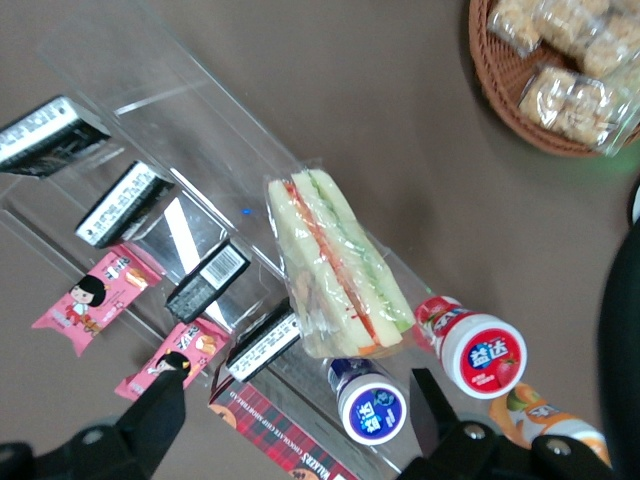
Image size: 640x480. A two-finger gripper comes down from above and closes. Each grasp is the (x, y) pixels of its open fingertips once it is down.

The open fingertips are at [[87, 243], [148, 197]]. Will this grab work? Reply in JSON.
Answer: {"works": false, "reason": "finger_hits_object"}

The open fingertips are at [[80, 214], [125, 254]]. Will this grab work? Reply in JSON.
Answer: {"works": true}

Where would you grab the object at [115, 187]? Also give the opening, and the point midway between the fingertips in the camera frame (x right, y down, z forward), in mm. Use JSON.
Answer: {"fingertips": [[108, 181], [159, 223]], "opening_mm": 52, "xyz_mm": [-159, -31, 320]}

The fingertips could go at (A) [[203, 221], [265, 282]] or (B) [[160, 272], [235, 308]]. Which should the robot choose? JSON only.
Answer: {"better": "B", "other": "blocked"}

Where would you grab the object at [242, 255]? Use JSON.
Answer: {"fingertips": [[191, 252], [236, 293]]}

